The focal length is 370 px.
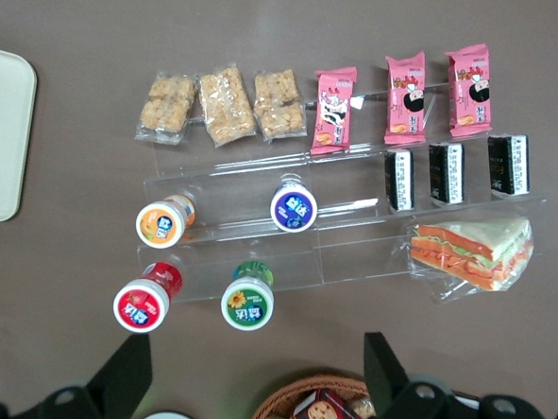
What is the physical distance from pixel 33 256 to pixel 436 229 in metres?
0.635

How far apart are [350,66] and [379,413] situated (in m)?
0.545

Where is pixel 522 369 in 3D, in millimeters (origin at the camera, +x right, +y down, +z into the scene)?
(445, 292, 651)

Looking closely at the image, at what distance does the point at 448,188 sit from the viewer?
451mm

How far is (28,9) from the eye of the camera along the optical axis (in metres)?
0.554

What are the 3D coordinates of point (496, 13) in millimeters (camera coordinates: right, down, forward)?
(333, -300, 550)

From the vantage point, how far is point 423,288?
24.65 inches

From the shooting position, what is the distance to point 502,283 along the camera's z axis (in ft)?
1.172

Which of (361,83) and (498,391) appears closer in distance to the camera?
(361,83)

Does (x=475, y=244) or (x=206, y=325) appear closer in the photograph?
(x=475, y=244)

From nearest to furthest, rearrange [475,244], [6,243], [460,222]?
[475,244] < [460,222] < [6,243]

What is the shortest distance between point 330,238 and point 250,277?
244mm

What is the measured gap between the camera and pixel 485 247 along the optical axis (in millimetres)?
358

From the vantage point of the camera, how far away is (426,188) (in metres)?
0.536

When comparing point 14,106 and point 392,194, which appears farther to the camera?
point 14,106

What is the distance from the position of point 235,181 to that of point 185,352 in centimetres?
32.0

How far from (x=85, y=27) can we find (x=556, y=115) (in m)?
0.754

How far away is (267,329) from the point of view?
2.098ft

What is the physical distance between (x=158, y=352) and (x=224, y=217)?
27.6cm

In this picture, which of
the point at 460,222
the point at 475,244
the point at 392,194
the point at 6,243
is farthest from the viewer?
the point at 6,243

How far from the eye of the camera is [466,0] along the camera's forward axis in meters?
0.547

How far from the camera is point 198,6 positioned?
1.809 feet

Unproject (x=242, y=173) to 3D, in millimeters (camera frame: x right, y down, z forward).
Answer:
(-59, -58, 590)
